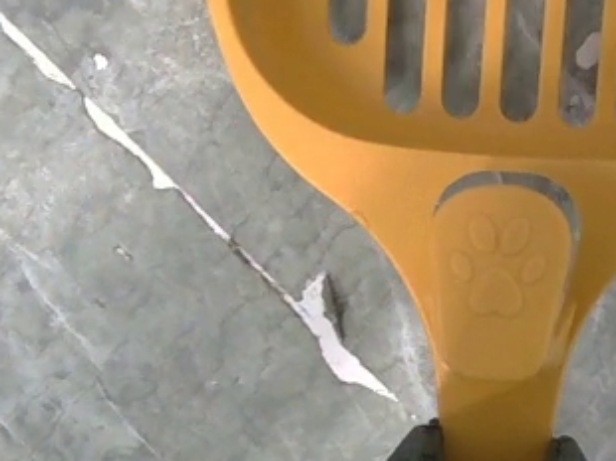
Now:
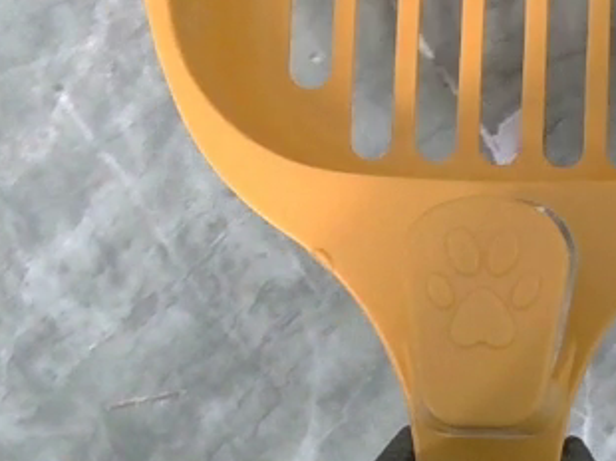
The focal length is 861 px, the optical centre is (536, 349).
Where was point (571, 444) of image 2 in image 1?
on the gripper
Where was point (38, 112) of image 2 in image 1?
out of view
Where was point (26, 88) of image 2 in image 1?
out of view
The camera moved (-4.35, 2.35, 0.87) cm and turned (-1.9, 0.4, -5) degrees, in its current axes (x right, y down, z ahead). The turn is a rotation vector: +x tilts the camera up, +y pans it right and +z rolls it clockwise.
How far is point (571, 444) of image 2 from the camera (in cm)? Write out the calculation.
Match in image 1: it moves with the camera, so can't triangulate
Depth by eye ≈ 13.2 cm
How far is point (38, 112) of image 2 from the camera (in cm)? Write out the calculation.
Match in image 1: out of view, so can't triangulate
Depth by eye ≈ 17.4 cm
